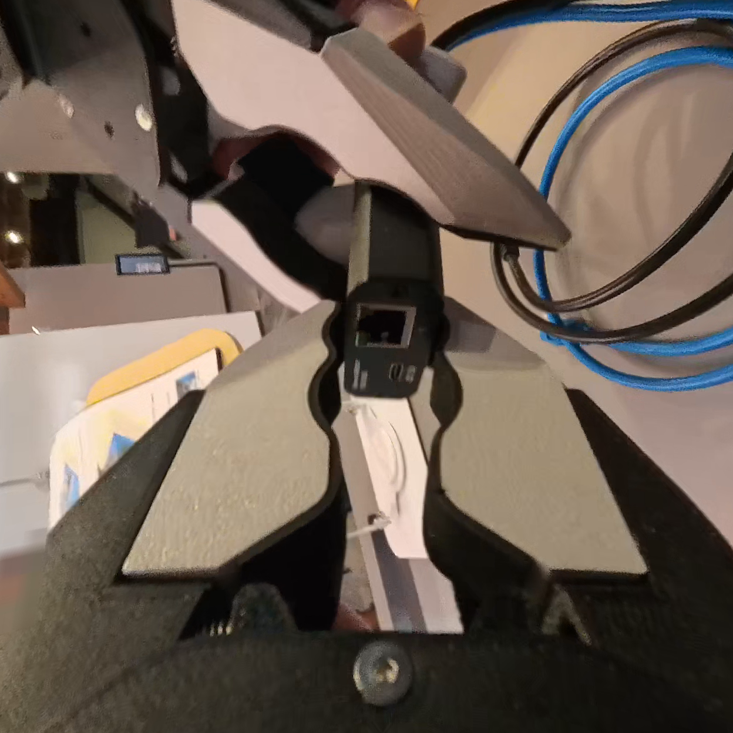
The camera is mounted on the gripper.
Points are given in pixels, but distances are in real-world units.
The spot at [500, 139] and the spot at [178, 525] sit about 0.305 m from each other.
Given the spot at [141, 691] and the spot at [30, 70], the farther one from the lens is the spot at [30, 70].
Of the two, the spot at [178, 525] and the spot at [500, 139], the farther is the spot at [500, 139].
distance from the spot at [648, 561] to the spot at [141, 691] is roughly 0.062 m
